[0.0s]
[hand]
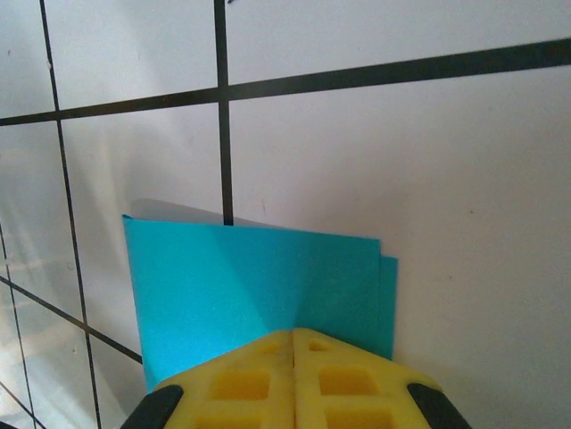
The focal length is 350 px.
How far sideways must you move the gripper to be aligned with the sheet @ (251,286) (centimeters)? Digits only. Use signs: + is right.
-1.2
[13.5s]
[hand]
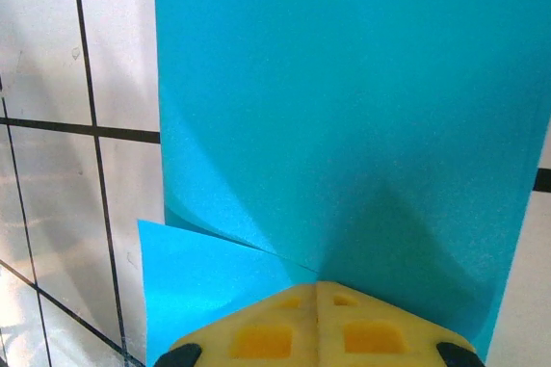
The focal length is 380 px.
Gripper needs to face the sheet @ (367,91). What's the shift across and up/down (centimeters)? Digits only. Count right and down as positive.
+1.0, -5.1
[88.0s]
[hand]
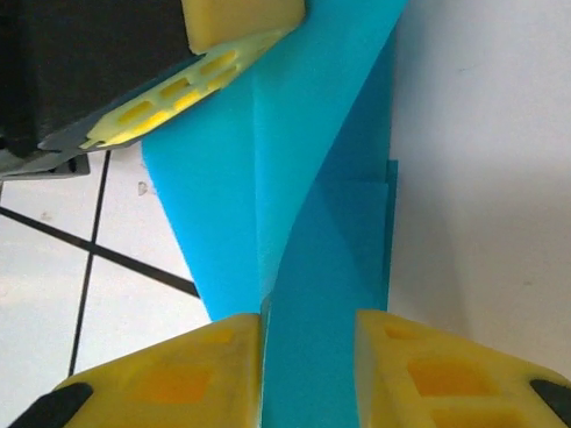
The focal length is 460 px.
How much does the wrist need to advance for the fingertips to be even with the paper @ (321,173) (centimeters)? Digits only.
2.8
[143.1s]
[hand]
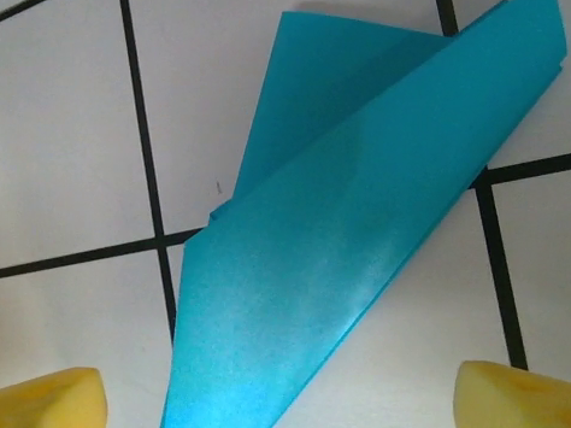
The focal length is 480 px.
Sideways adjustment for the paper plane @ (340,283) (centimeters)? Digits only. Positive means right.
+1.7
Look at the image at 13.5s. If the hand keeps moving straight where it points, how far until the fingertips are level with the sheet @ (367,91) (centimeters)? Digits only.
0.8
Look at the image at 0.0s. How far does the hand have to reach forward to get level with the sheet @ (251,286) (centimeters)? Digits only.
1.3
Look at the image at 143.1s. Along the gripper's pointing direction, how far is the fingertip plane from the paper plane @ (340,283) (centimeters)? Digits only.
3.4
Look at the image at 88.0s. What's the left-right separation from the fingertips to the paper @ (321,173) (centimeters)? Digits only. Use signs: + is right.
+0.4
